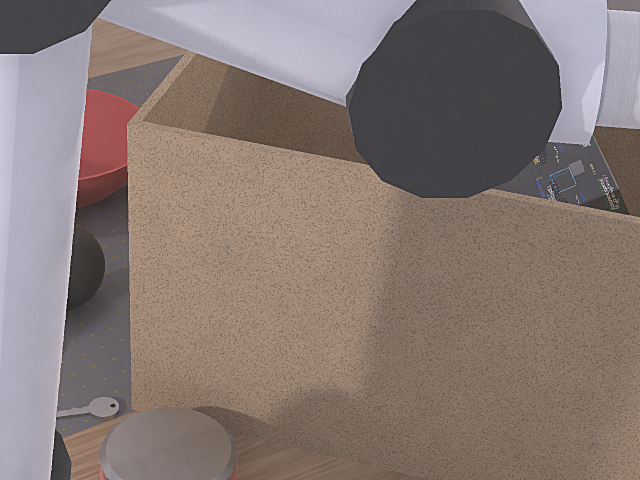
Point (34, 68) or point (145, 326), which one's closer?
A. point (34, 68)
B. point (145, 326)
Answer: A
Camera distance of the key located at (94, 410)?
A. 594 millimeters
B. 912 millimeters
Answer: B
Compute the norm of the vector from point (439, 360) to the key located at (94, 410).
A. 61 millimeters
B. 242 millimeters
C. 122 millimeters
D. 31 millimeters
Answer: B
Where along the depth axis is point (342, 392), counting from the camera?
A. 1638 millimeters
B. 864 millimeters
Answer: B
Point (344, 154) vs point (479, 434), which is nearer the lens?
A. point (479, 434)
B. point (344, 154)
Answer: A
